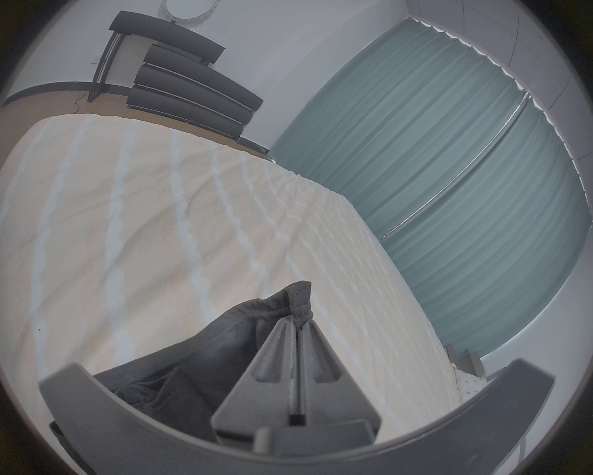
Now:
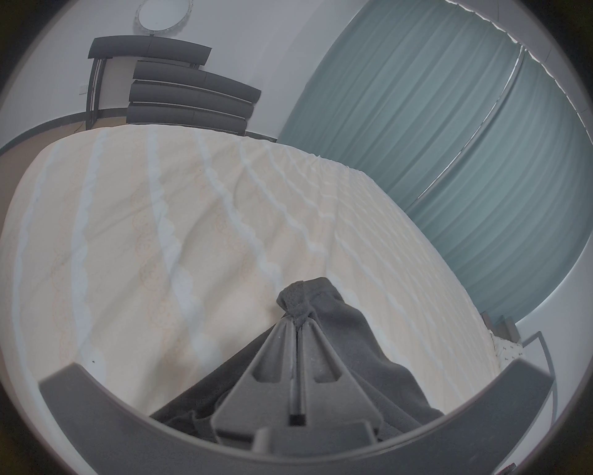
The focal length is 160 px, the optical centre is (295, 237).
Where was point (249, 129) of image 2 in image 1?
[243, 135]
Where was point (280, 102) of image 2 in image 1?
[279, 115]
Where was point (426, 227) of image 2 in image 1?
[399, 257]
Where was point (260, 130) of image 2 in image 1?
[254, 138]
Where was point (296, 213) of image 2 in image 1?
[249, 230]
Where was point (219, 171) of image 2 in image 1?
[181, 177]
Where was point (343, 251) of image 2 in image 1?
[290, 275]
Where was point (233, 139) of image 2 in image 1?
[208, 146]
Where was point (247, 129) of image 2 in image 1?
[242, 135]
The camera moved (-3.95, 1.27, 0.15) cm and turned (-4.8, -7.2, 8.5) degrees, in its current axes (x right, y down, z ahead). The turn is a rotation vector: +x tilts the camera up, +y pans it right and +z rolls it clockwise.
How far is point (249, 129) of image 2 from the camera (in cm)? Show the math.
Same point in image 1: (243, 135)
Lens distortion: too large to triangulate
Depth: about 155.1 cm
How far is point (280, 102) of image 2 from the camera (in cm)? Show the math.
Same point in image 1: (279, 115)
Lens distortion: too large to triangulate
Depth: about 144.5 cm
